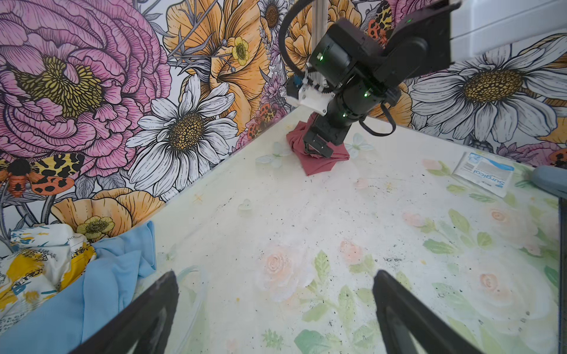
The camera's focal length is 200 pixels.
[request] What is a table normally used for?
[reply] It is normally used as a flat surface for putting things on, eating or working.
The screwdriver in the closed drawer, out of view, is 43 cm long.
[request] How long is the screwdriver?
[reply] The screwdriver is 43 cm long.
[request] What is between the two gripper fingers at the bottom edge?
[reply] Nothing is held between those two fingers.
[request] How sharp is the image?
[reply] The image is somewhat soft, with the gripper fingers in the foreground looking blurry.
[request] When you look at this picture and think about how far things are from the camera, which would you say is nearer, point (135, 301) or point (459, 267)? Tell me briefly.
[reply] Looks like point (135, 301).
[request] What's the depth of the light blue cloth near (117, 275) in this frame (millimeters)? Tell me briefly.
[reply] That's 368 millimeters.
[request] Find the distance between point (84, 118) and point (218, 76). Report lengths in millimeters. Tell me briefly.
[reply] They're about 294 millimeters apart.
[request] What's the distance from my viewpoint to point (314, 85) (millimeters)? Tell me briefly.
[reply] Looks like 364 millimeters.
